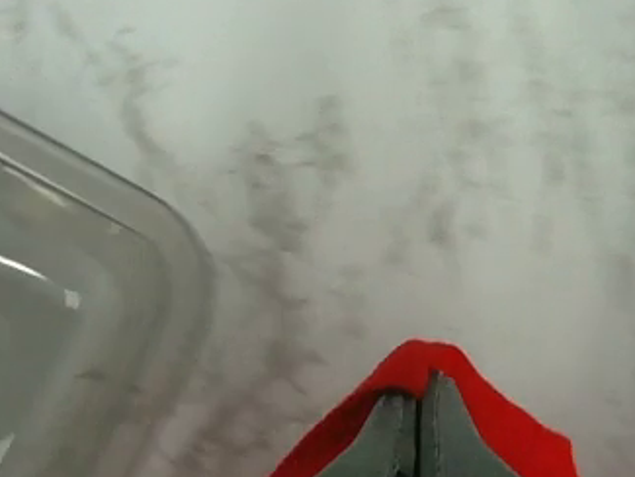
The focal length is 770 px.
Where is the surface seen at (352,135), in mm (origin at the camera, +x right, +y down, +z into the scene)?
(20, -56, 429)

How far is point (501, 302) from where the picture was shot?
0.449 meters

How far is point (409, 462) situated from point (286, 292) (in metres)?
0.308

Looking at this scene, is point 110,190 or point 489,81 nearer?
point 110,190

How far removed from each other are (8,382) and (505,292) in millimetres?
268

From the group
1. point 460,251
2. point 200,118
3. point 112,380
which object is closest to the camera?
point 112,380

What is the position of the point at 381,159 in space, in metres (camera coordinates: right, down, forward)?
(0.037, -0.044, 0.433)

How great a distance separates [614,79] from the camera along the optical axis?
500 millimetres

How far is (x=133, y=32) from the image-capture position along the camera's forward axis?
395mm

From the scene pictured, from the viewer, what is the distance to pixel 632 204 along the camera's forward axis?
494mm

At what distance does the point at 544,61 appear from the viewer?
0.481 metres

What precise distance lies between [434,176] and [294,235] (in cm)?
9.3

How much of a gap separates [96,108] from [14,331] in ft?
0.361

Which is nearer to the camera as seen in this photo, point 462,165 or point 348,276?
point 348,276

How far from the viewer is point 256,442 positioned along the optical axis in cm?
39.0

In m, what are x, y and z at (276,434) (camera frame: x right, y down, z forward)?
(-0.021, 0.101, 0.394)

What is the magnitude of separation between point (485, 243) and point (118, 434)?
22.8 cm

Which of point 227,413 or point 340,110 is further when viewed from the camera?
point 340,110

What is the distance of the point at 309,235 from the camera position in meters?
0.413

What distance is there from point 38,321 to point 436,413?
287mm

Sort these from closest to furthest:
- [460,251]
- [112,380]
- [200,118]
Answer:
1. [112,380]
2. [200,118]
3. [460,251]

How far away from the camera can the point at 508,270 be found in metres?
0.454

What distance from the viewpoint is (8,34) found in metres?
0.375
